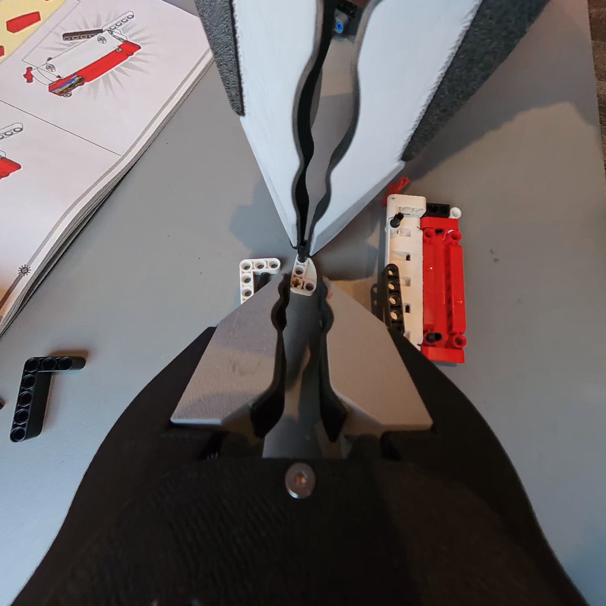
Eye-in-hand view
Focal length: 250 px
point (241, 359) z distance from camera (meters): 0.08
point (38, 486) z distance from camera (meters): 0.12
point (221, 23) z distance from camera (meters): 0.07
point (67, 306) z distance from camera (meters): 0.14
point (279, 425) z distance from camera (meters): 0.14
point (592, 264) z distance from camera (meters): 0.17
